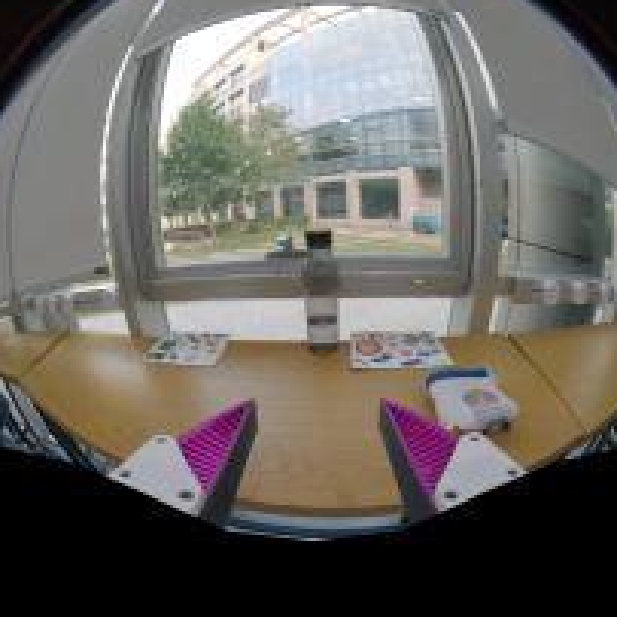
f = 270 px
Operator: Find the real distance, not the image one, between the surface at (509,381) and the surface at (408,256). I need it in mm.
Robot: 374 mm
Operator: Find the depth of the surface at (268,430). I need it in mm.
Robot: 365 mm
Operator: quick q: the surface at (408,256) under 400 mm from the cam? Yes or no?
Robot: no
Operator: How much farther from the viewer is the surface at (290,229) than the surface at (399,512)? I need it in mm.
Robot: 420 mm
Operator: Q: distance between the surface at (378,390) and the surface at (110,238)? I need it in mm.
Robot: 780 mm
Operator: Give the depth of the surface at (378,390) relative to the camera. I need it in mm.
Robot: 434 mm
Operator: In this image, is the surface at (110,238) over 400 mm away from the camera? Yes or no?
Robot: yes
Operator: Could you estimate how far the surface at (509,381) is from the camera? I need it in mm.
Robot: 386 mm
